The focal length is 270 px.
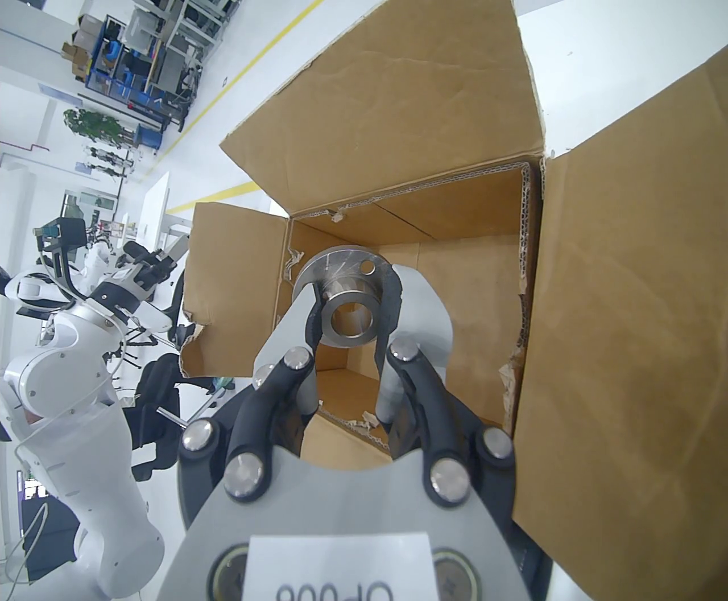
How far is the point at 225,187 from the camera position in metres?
2.679

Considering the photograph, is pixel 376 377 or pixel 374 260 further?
pixel 376 377

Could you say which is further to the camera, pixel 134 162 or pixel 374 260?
pixel 134 162

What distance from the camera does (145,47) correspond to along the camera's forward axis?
3944 mm

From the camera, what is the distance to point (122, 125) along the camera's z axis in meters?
4.876

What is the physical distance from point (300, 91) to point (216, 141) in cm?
361.7

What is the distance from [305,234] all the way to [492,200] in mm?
255

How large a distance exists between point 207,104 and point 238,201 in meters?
2.300

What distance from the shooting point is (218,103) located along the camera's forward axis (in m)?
3.250

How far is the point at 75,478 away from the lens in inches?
12.22

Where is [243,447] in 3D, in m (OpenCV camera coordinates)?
(-0.025, 0.037, 0.064)

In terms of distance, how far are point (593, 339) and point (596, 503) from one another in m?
0.073

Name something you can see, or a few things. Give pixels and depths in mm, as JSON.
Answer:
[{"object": "round metal flange", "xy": [341, 284], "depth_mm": 128}]

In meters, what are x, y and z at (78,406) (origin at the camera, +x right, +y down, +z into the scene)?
(-0.333, 0.140, 0.321)

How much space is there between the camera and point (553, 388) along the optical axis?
139 millimetres

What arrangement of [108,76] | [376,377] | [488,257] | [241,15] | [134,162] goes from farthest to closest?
[134,162] > [108,76] > [241,15] > [376,377] > [488,257]

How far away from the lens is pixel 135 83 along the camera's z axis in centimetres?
424.1

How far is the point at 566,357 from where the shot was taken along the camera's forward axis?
0.134 metres
